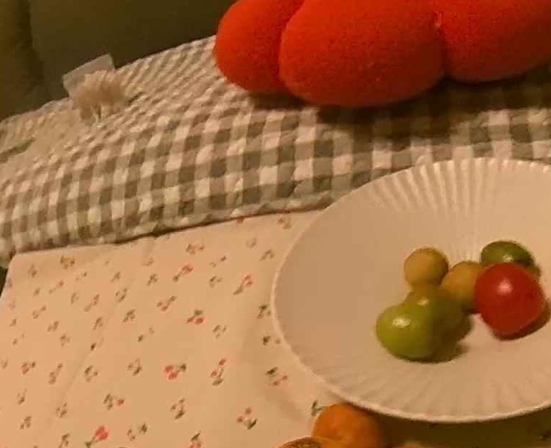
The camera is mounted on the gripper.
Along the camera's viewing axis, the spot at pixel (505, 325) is 257 mm out.
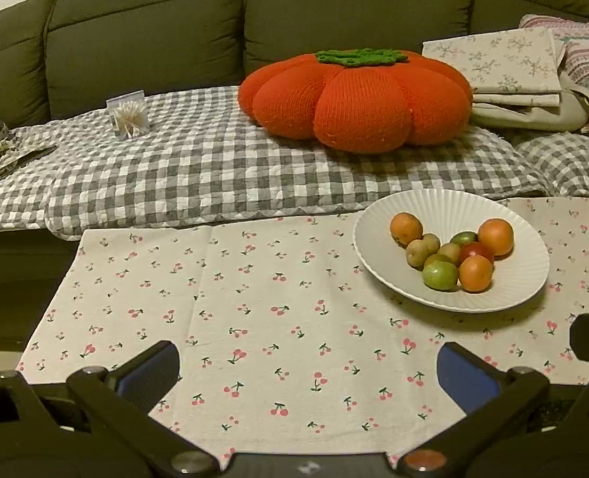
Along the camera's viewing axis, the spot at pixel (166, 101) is 839 mm out.
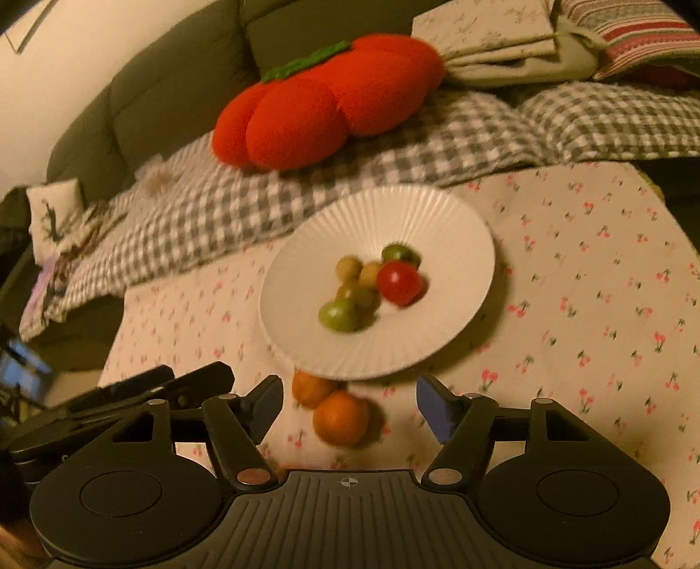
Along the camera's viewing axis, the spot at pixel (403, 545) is 40 mm out.
